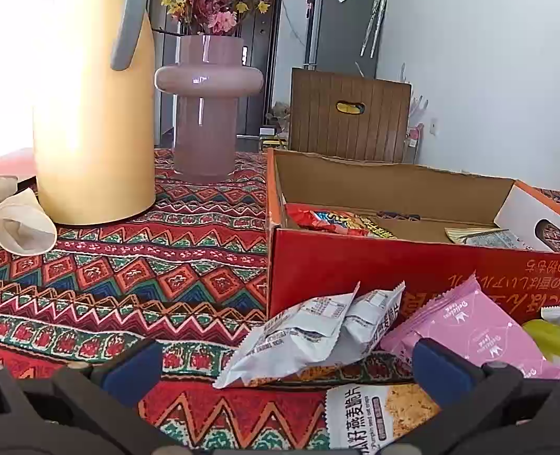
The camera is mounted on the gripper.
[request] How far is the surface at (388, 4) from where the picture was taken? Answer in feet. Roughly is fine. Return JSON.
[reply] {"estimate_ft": 9}
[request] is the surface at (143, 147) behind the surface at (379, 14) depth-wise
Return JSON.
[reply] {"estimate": false}
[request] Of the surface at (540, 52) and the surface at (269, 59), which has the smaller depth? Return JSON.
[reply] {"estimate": "surface at (540, 52)"}
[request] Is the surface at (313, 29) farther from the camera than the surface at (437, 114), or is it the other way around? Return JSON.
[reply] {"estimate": "surface at (313, 29)"}
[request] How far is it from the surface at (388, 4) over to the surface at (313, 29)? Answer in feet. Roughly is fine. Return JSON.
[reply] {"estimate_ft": 2}
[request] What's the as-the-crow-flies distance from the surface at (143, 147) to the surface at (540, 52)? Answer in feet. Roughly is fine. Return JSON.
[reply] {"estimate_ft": 4}
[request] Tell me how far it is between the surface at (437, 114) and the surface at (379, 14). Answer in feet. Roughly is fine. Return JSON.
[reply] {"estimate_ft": 5}
